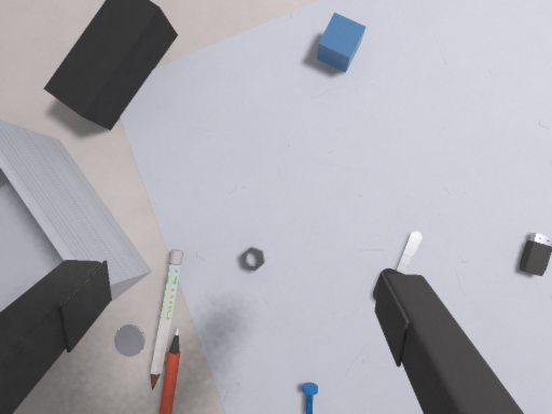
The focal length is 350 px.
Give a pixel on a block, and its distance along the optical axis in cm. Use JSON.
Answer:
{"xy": [340, 42], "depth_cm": 25.3}

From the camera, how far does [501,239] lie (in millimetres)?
263

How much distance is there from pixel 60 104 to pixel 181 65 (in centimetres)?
10.6

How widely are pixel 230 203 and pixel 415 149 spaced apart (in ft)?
0.488

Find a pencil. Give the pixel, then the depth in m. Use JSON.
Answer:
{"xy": [165, 315], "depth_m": 0.270}

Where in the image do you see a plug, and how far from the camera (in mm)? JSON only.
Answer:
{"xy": [536, 254], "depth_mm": 253}

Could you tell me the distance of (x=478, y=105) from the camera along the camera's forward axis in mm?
269

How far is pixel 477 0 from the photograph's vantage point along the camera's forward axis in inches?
10.71

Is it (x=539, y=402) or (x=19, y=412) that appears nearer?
(x=539, y=402)

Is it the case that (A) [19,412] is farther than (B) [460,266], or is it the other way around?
(A) [19,412]

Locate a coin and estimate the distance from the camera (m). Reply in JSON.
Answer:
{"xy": [129, 340], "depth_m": 0.279}

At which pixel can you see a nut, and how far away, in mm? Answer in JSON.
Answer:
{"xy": [247, 263], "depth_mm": 269}

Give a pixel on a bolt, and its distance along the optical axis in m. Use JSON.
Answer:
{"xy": [309, 392], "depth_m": 0.257}

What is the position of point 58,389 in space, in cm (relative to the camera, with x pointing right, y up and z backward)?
(-17.4, -14.6, -28.4)

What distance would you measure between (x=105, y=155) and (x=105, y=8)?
108 millimetres

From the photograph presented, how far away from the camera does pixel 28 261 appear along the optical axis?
28.7 cm

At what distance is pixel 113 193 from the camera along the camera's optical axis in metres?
0.287

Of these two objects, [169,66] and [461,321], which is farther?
[169,66]

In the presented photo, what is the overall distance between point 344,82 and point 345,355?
209 millimetres

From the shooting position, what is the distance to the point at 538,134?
0.265 metres

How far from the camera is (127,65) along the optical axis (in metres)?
0.260

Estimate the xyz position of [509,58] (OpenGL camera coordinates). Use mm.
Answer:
(177, 112, -268)

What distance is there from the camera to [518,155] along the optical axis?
0.869ft
